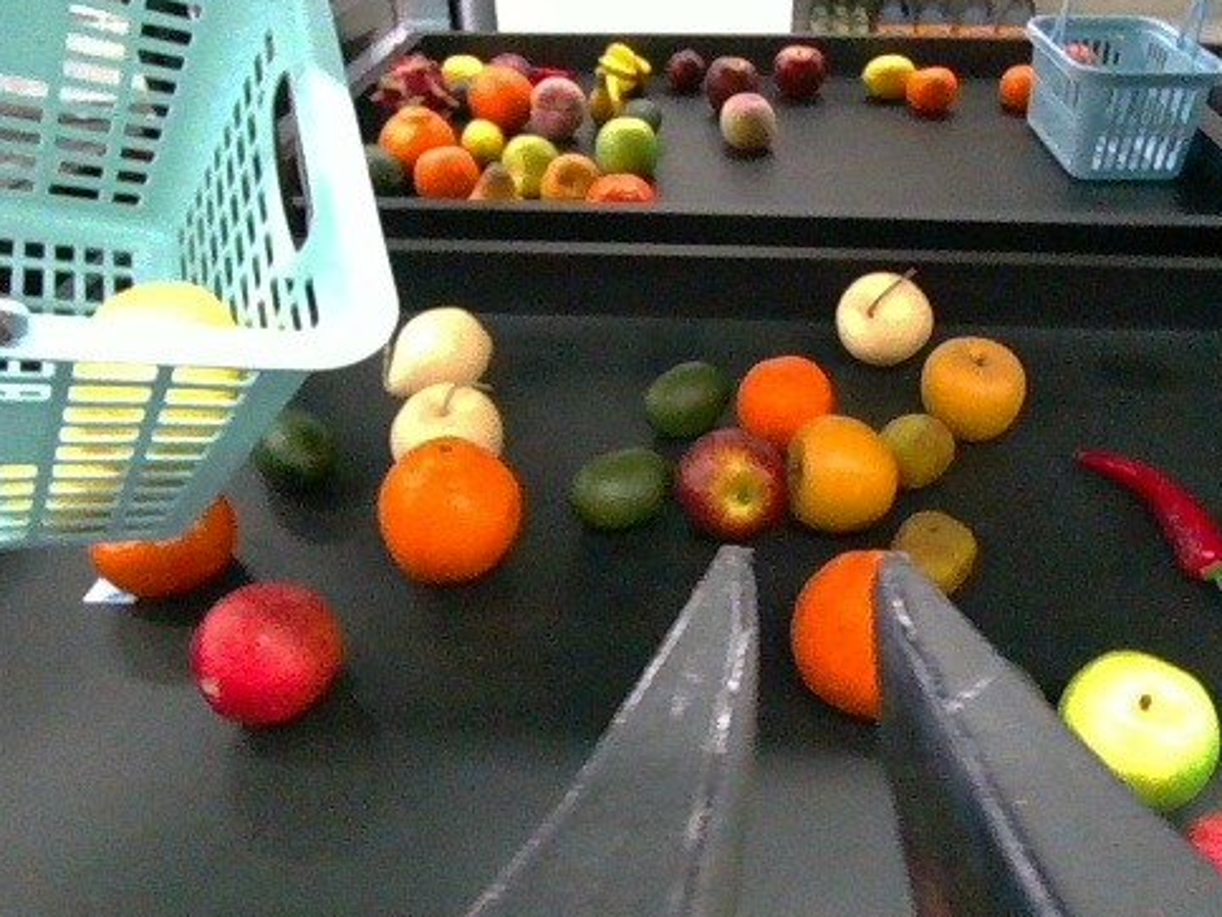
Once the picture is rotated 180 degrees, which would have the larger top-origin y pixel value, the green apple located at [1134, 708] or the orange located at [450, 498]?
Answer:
the orange
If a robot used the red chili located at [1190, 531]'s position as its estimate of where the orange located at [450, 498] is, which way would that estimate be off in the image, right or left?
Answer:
right
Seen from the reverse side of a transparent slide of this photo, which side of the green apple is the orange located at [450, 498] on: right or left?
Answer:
right
